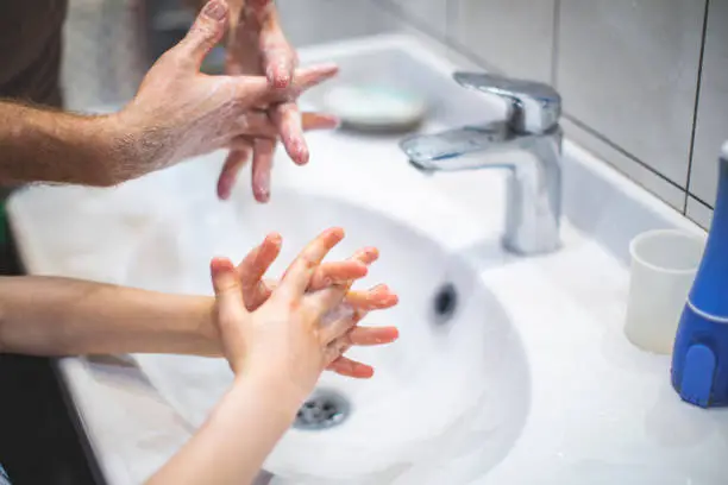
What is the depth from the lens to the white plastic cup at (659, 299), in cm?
69.5
